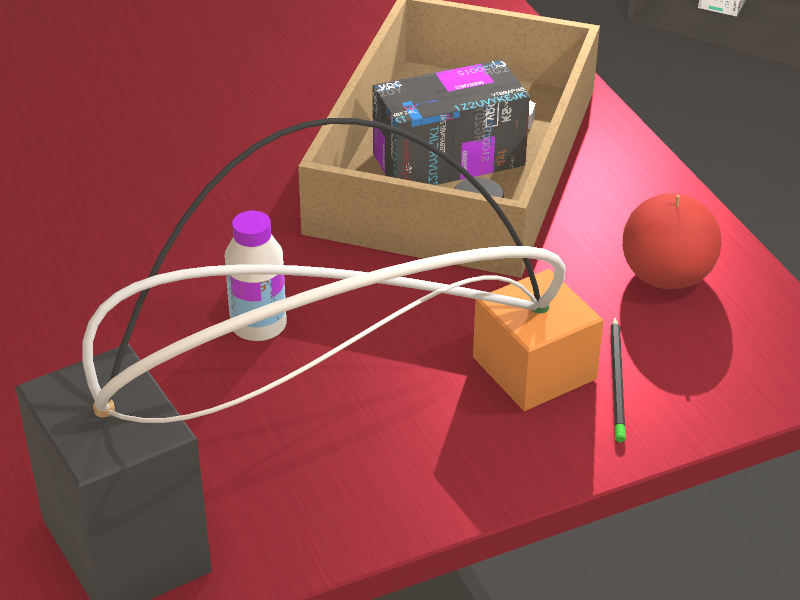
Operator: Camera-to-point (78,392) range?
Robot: About 1.1 meters.
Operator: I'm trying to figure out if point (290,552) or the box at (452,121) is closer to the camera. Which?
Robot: Point (290,552) is closer to the camera.
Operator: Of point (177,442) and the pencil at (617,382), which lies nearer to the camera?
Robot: Looks like point (177,442).
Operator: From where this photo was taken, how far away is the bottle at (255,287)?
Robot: The depth is 1.3 meters.
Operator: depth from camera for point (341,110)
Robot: Looks like 1.5 meters.
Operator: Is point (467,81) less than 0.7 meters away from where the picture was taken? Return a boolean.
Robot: false
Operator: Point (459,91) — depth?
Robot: The camera is 1.5 meters from point (459,91).
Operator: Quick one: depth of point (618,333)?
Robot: Somewhere near 1.3 meters.
